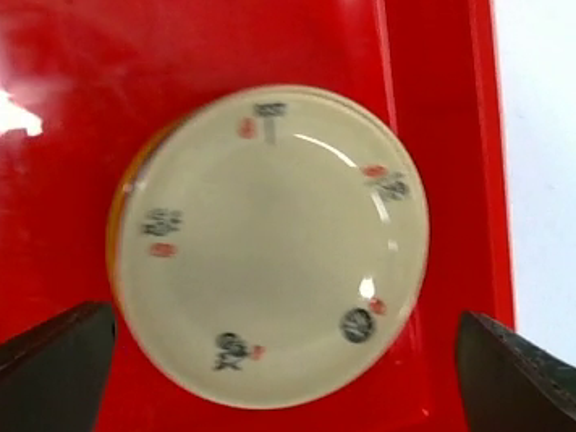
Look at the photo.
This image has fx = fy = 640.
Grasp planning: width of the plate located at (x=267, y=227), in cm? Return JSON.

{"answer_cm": 16}

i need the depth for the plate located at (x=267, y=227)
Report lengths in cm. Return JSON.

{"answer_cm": 31}

